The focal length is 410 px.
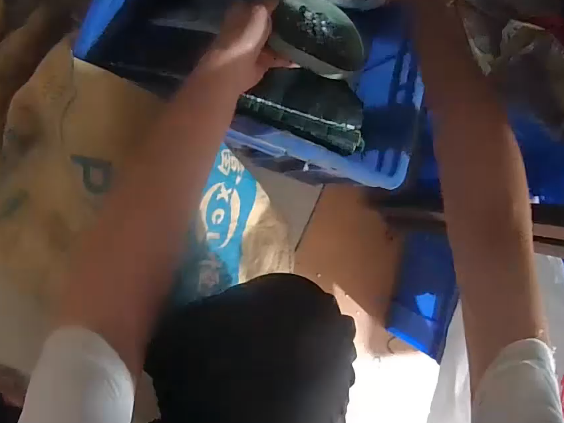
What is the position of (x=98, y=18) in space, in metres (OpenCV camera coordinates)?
(-0.186, -0.218, 0.381)

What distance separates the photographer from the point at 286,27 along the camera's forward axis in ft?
1.587

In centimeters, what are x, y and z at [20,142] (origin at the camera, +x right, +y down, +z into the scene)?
(-33.9, -10.2, 46.1)

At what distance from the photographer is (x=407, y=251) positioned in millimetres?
784

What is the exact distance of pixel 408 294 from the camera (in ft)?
2.601

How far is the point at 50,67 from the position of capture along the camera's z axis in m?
0.384

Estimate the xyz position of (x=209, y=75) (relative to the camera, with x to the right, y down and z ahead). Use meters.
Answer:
(-0.065, -0.131, 0.374)

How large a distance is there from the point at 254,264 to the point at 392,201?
1.091 feet

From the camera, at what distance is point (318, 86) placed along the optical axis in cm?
48.7

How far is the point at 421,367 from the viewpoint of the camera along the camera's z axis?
1186 millimetres

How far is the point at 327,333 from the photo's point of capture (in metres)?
0.335

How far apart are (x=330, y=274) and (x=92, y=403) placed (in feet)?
1.858

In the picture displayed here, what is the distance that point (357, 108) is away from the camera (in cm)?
50.0

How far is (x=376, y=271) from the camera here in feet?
2.517
